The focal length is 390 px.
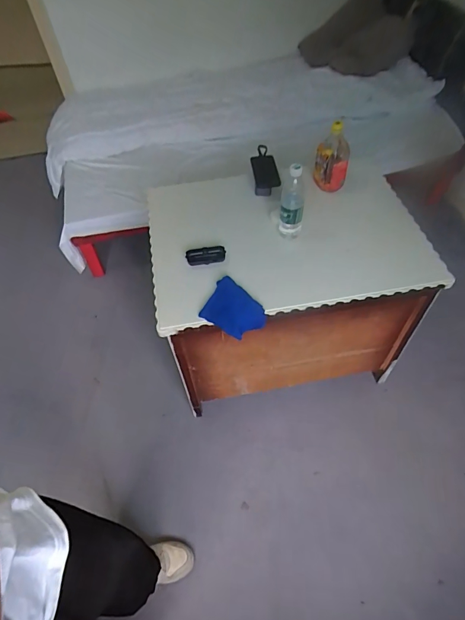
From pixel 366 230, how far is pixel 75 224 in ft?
3.706

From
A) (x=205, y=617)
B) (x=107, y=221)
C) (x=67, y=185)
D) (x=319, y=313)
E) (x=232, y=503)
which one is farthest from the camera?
(x=67, y=185)

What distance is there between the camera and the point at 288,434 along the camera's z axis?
1.356m

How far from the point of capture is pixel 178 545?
1.191 metres

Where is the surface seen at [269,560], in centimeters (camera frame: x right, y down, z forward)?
(11.7, 78.8, 121.8)

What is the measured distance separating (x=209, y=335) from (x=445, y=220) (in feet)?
4.388

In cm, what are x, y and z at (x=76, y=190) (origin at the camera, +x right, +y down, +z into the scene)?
(-69.3, -53.2, 172.3)

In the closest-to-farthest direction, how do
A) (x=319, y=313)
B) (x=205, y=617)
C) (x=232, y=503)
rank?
(x=319, y=313)
(x=205, y=617)
(x=232, y=503)

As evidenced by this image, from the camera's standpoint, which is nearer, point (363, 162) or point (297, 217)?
point (297, 217)

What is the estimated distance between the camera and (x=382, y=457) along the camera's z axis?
1.321 metres

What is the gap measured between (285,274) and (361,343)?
348 mm

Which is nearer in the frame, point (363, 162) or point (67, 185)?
point (363, 162)

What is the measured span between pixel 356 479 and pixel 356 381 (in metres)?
0.343

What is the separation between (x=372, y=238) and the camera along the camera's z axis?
1.083 m

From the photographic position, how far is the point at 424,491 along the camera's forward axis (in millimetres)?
1249

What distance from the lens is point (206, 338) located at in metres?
1.039

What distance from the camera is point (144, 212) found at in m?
1.533

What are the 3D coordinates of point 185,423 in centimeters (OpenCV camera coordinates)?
(-17.3, 42.1, 143.5)

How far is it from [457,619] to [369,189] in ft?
3.907

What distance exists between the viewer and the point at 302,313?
100.6 centimetres

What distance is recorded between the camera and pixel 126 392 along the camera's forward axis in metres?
1.525

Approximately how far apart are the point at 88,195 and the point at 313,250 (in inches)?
43.54
